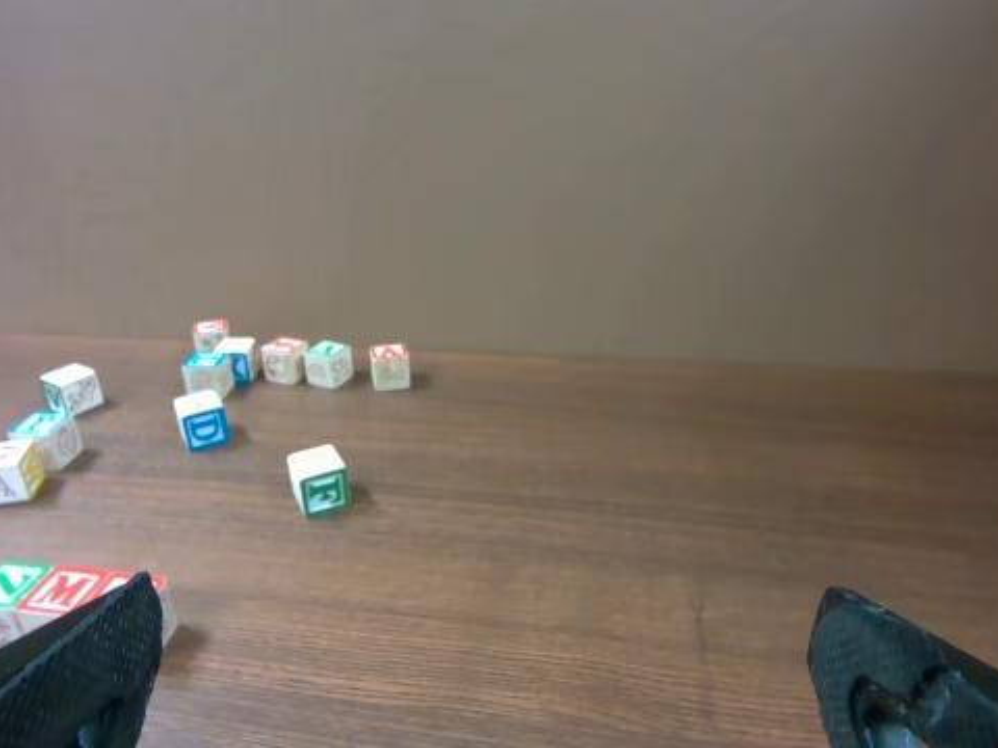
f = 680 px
Would you need to slide right to line up with the arch-letter cube at [198, 408]? no
How big is the sideways gap from the hand to the pale cube at [319, 478], and which way? Use a full sentence. The side-to-side move that centers the gripper on the pale cube at [319, 478] is 10.3 centimeters left.
In the direction the gripper is pointing, how far off is the arch-letter cube at [198, 408]? Use a full sentence. The fingertips would come level with the arch-letter cube at [198, 408] after a forward move of 35.2 centimeters.
Would moving the gripper 50 centimeters in its pointing direction leave it still before the pale cube at [319, 478]? no
